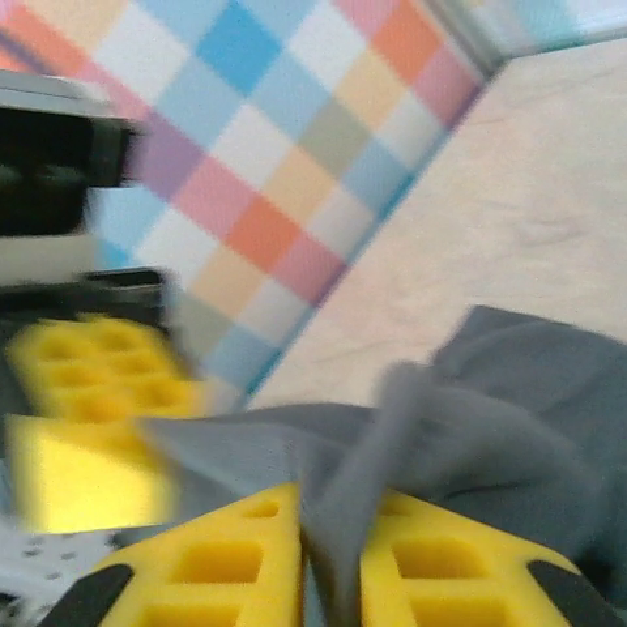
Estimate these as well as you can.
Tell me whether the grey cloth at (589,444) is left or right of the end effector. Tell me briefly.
From what I can see, right.
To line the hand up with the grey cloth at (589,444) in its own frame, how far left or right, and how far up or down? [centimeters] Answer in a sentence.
Go 16.7 centimeters right and 14.0 centimeters down.
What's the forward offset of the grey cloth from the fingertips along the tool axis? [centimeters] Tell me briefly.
Roughly 18.3 centimeters ahead of the tips.
